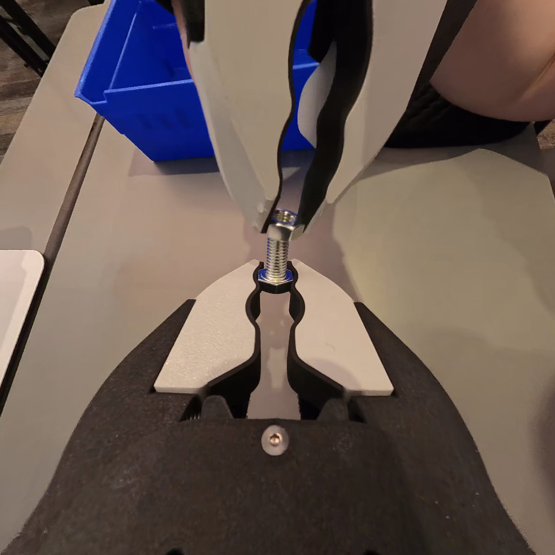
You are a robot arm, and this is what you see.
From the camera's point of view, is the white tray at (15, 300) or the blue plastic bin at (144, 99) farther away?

white tray

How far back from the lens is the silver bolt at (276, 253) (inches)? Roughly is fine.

4

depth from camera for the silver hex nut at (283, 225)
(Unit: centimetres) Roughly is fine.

9

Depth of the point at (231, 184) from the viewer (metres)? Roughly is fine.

0.08

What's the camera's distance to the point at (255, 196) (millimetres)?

80

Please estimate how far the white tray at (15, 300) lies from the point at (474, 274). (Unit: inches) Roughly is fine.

21

